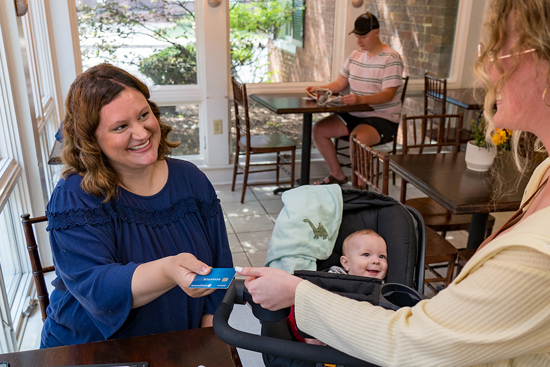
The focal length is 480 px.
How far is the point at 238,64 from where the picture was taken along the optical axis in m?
4.58

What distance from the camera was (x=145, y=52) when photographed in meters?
4.29

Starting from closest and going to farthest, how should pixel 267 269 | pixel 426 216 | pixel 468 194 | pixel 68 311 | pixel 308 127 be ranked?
pixel 267 269 → pixel 68 311 → pixel 468 194 → pixel 426 216 → pixel 308 127

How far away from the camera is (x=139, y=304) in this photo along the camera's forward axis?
131 cm

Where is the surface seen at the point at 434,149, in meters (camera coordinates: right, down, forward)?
(1.75, -0.37, 5.29)

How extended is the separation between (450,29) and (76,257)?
474 cm

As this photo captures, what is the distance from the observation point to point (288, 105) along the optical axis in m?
3.86

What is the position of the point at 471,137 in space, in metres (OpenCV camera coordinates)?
(1.78, -0.42, 4.39)

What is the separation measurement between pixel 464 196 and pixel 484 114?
129 cm

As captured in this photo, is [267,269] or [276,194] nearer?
[267,269]

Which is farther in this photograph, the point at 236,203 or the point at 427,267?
the point at 236,203

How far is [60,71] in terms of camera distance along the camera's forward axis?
3.90 metres

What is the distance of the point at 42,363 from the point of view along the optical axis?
115 centimetres

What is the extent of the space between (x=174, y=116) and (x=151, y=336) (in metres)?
3.50

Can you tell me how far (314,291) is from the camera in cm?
104

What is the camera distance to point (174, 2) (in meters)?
4.22

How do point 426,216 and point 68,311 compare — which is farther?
point 426,216

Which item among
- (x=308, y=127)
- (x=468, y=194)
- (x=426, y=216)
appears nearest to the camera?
(x=468, y=194)

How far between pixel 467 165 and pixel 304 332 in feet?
6.43

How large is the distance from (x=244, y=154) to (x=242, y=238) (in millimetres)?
1322

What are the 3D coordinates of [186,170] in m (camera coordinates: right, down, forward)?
(-0.31, -0.05, 1.67)

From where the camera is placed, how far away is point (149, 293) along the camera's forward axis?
1277 mm

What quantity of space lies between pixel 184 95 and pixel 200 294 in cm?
341
